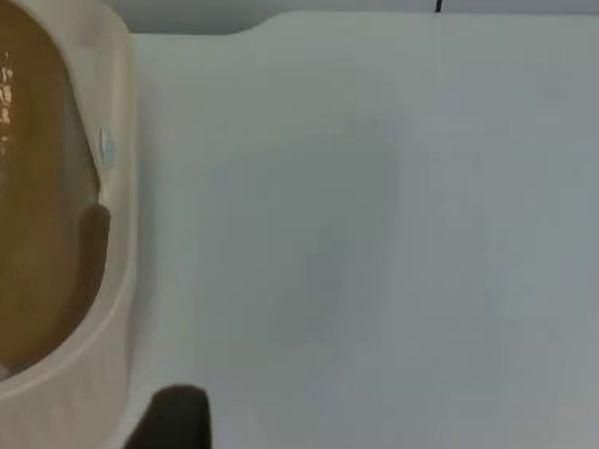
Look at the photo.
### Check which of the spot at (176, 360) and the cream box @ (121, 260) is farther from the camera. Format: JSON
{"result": "spot at (176, 360)"}

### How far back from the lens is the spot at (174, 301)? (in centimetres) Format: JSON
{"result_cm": 56.9}

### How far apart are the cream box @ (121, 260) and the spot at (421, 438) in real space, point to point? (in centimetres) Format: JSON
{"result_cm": 19.8}

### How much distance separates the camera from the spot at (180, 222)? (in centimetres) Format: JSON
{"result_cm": 60.2}

